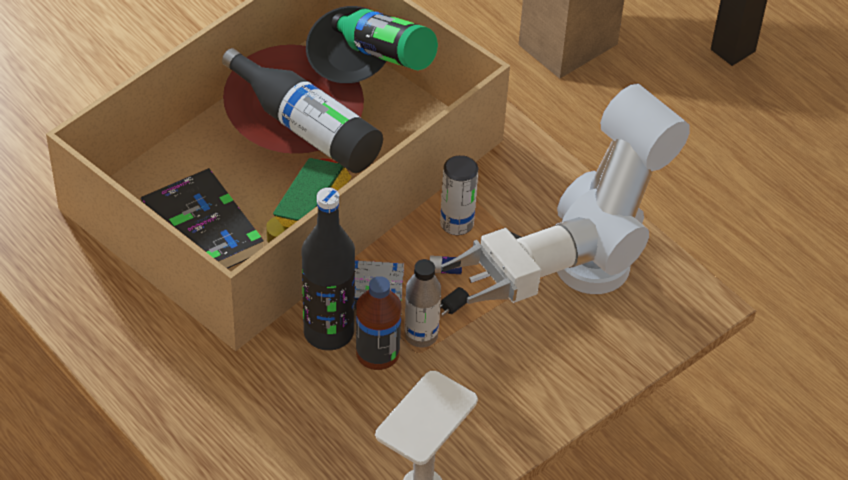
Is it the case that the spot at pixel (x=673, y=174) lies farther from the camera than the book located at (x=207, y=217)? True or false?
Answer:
True
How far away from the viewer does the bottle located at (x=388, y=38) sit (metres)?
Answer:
About 2.96 m
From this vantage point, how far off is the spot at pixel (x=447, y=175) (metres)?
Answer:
About 2.90 m
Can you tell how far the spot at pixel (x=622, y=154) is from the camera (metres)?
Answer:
About 2.77 m
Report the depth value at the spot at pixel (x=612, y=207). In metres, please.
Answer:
About 2.77 m
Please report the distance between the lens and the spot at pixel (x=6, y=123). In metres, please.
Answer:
About 3.12 m
